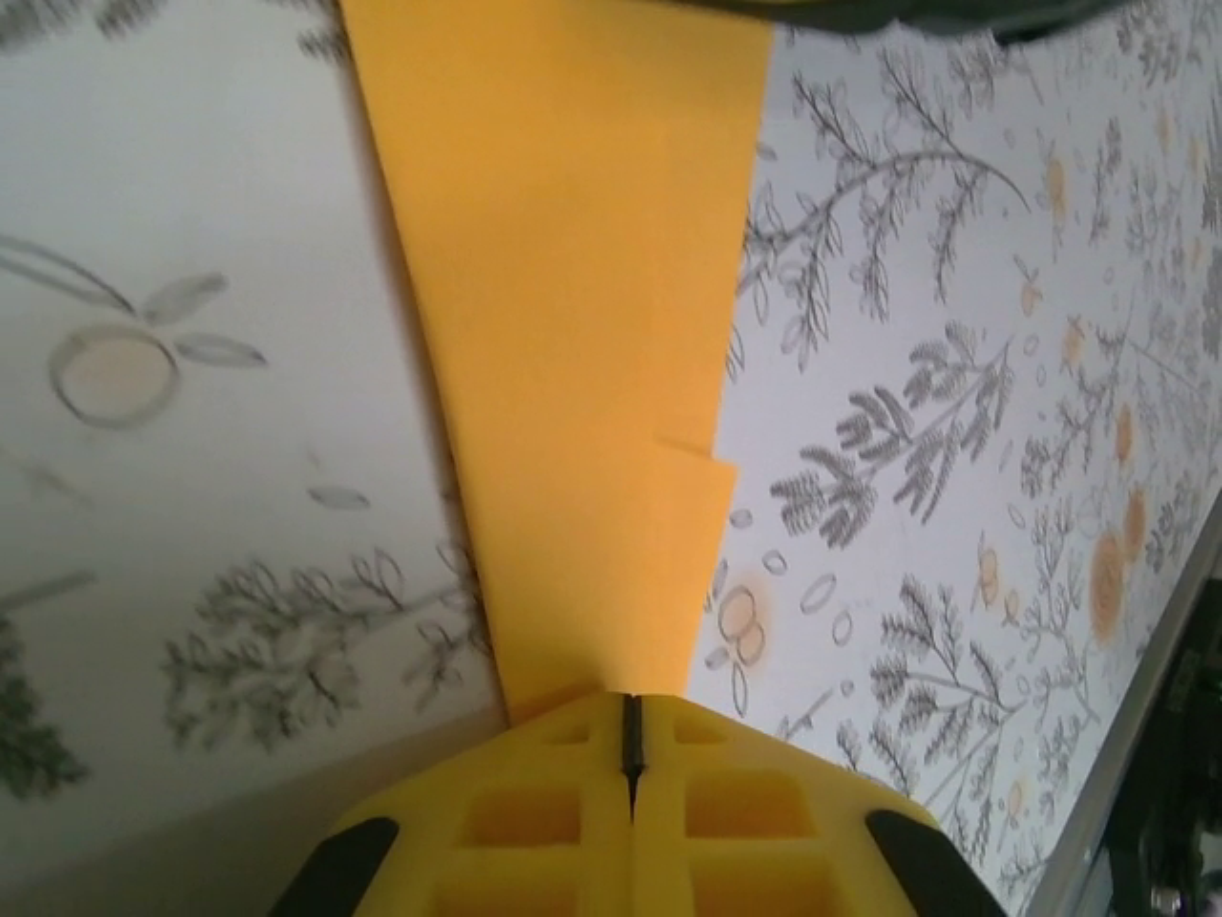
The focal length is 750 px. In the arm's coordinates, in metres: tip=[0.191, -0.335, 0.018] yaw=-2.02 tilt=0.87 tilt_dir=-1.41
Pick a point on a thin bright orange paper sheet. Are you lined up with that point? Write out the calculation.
Thin bright orange paper sheet: pixel (566, 142)
Spot straight below the gripper: (602, 721)
Offset right in the picture ≈ -0.010 m
Offset up in the picture ≈ 0.072 m
Picture right, in the arm's axes = (cos(yaw), sin(yaw)) = (cos(-2.02), sin(-2.02)) = (-0.434, -0.901)
Picture up, in the arm's axes = (-sin(yaw), cos(yaw)) = (0.901, -0.434)
Move = offset right × picture right + offset up × picture up = -0.010 × (-0.434, -0.901) + 0.072 × (0.901, -0.434) = (0.069, -0.022) m
New position = tip + move = (0.191, -0.335) + (0.069, -0.022) = (0.260, -0.357) m
Length of the move = √(0.069² + (-0.022)²) = 0.072 m
Lined up (within 0.02 m)? 0.072 ≥ 0.02, so no
